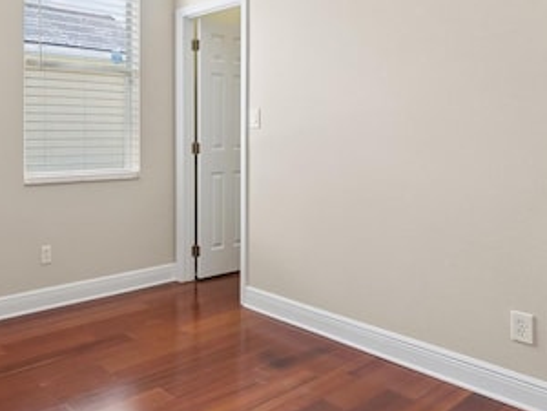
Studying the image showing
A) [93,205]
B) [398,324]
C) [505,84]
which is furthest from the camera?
[93,205]

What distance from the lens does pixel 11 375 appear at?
96.3 inches

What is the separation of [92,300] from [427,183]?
2319mm

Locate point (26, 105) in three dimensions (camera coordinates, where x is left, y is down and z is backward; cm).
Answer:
(164, -66, -311)

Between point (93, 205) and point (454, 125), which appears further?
point (93, 205)

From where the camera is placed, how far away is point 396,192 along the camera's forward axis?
2.97 metres

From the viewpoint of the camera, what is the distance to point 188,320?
3.39 meters

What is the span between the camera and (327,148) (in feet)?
10.6

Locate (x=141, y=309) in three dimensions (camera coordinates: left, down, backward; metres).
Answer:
(0.92, 0.71, -3.50)

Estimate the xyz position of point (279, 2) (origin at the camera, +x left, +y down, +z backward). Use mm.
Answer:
(-32, -1327, -3319)

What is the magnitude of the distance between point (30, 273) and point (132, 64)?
5.59 ft

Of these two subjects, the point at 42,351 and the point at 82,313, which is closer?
the point at 42,351

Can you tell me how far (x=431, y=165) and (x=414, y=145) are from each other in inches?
5.1

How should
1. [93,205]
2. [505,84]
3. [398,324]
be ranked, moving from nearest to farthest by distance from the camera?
[505,84] < [398,324] < [93,205]

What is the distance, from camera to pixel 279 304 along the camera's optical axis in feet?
11.7

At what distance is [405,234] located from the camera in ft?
9.72

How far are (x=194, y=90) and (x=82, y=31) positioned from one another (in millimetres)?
1050

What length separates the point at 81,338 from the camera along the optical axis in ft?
9.66

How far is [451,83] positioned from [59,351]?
97.3 inches

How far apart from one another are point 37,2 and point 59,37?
10.7 inches

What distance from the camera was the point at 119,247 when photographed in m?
3.78

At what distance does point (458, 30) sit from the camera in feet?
8.71
